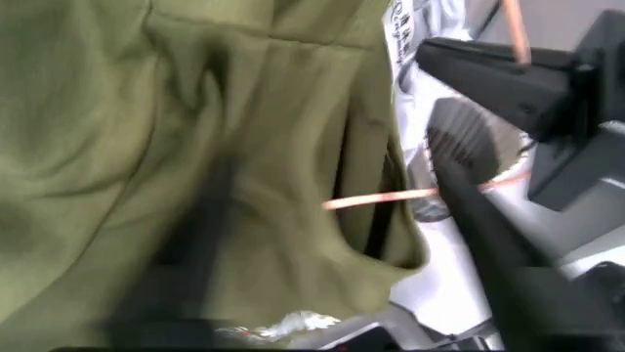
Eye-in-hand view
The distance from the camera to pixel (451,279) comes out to 116.2 cm.
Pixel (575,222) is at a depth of 130.4 cm.
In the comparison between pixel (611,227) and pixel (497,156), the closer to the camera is pixel (497,156).
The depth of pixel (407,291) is 113.3 cm.
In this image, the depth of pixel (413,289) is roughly 113.9 cm.
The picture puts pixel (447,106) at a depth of 123.0 cm.
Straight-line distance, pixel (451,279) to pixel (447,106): 65.7 cm.
